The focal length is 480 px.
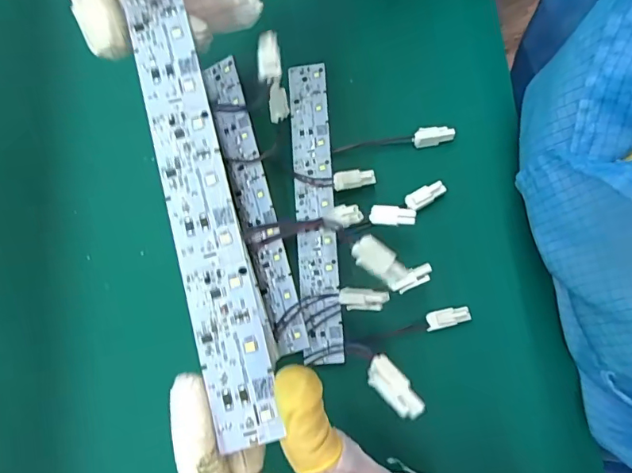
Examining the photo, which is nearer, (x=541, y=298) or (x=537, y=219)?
(x=537, y=219)

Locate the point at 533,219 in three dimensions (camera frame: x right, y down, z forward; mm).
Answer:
(117, -9, 261)

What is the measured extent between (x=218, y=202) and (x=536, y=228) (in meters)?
0.173

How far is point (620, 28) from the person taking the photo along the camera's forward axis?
206 millimetres

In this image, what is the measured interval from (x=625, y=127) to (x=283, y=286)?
18.9cm

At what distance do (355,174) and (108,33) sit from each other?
0.156 m

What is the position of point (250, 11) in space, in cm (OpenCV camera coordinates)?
(-3.1, -10.3, 23.0)

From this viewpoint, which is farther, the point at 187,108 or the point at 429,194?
the point at 429,194

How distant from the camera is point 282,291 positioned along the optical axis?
286mm

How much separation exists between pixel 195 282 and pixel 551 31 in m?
0.359

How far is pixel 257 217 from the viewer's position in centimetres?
29.9

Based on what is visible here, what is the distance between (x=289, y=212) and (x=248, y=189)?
0.029 metres

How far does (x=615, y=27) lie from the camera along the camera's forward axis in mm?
207

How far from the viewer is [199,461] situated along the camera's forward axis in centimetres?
15.1

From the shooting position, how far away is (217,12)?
9.07 inches

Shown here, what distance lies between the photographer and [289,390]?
0.514ft

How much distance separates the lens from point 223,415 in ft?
0.533

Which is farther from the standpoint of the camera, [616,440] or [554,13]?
[554,13]

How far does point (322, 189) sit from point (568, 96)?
0.141 m

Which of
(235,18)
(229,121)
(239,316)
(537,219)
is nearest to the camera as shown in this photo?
(239,316)

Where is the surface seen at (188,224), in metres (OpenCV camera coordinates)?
(-0.048, -0.004, 0.181)

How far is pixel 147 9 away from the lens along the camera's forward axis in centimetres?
20.4

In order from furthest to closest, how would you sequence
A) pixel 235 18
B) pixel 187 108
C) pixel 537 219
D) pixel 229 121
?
1. pixel 229 121
2. pixel 537 219
3. pixel 235 18
4. pixel 187 108
